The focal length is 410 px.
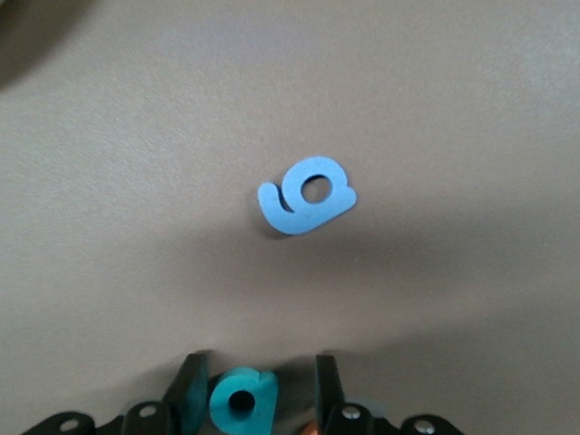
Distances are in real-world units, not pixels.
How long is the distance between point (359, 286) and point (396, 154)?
5.3 centimetres

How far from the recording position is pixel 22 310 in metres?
0.15

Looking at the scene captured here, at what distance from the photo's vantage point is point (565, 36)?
6.35 inches

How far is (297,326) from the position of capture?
0.16m

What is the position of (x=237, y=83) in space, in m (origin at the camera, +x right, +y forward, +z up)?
(-0.020, 0.156, 0.050)

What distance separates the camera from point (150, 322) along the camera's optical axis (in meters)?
0.16

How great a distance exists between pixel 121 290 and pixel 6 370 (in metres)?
0.05

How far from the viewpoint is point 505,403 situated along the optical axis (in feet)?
0.55

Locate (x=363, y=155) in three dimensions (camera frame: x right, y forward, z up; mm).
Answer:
(28, 159, 24)

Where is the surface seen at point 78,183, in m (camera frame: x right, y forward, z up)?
(-0.079, 0.155, 0.013)

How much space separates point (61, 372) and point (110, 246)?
0.05 meters

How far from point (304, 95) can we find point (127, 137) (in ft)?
0.22

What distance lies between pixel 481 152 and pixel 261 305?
0.10 m

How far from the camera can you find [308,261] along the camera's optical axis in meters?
0.16

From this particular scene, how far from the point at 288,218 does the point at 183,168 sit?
4.4 cm

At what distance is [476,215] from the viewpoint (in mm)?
162

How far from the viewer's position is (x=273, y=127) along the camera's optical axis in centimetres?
15.7

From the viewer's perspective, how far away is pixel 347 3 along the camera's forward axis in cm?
15.7
